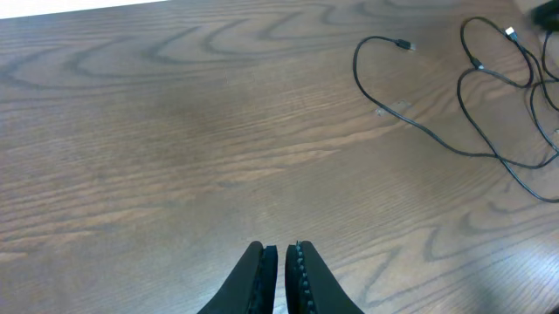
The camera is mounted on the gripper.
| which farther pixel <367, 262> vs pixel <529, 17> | Pixel <529, 17>. |
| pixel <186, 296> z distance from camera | 37 centimetres. |
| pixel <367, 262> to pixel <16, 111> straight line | 55 centimetres. |
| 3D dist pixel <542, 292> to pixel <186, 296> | 59 centimetres. |
